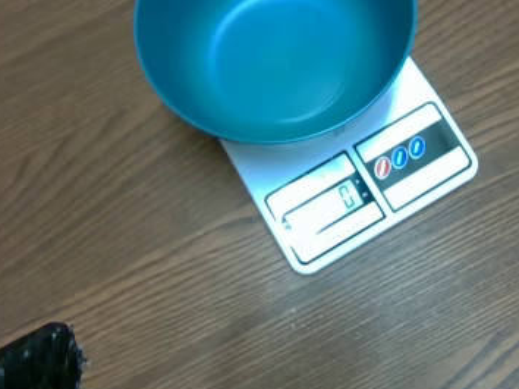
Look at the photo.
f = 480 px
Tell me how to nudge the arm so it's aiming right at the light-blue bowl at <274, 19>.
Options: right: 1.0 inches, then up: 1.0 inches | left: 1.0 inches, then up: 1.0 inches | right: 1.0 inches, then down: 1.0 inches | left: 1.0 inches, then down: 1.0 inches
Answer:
left: 1.0 inches, then up: 1.0 inches
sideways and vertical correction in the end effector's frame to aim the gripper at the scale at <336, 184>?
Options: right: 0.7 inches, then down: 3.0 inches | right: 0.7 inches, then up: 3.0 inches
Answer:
right: 0.7 inches, then down: 3.0 inches
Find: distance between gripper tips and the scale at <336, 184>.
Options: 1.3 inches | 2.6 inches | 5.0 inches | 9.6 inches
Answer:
9.6 inches
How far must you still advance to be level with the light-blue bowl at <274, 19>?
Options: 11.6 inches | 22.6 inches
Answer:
11.6 inches
